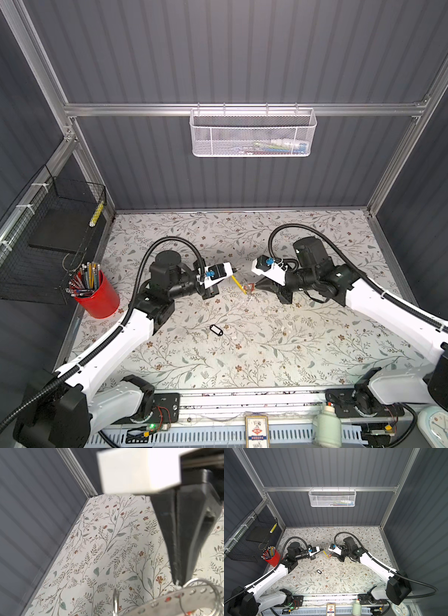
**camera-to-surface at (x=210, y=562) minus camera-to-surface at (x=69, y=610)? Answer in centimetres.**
-10.1 cm

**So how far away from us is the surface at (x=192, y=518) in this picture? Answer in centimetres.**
13.3 cm

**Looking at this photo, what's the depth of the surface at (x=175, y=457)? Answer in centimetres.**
8.5 cm

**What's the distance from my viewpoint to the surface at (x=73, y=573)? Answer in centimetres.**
55.4 cm

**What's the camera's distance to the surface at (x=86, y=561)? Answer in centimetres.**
56.3 cm

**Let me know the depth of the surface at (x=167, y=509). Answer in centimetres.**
14.4 cm

